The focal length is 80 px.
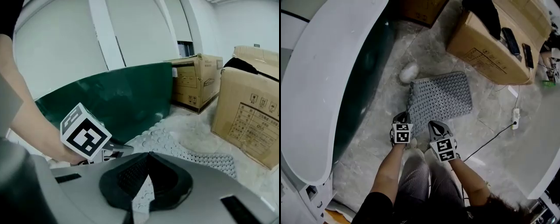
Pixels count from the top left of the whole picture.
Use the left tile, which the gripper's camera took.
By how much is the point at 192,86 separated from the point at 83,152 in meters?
0.772

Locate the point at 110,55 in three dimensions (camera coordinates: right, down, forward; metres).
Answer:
(-0.368, -0.677, 0.799)

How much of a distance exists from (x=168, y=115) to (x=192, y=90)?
0.342 m

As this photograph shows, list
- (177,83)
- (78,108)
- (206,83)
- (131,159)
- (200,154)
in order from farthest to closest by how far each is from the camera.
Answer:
(177,83), (206,83), (200,154), (78,108), (131,159)

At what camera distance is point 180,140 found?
0.485 m

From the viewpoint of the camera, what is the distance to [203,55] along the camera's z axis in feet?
1.219

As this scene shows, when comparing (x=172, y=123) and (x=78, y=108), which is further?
(x=172, y=123)

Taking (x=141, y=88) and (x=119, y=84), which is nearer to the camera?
(x=119, y=84)

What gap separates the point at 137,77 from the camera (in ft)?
1.385

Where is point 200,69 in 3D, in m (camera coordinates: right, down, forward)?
(0.440, -0.325, 0.424)

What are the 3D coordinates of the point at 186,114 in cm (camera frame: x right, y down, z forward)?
(47.2, 2.4, 68.8)

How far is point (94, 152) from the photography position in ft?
0.404

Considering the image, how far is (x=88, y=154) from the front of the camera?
116mm

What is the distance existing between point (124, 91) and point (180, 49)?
1.779 m

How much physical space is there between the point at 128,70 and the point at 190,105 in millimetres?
669

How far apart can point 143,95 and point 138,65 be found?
7.24 inches

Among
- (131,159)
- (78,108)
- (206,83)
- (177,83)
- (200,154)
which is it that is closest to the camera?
(131,159)

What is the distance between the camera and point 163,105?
649 mm

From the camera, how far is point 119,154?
185mm

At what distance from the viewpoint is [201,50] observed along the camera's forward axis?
1.029 m

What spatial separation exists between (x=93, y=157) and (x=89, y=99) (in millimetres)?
308

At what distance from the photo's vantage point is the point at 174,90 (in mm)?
794
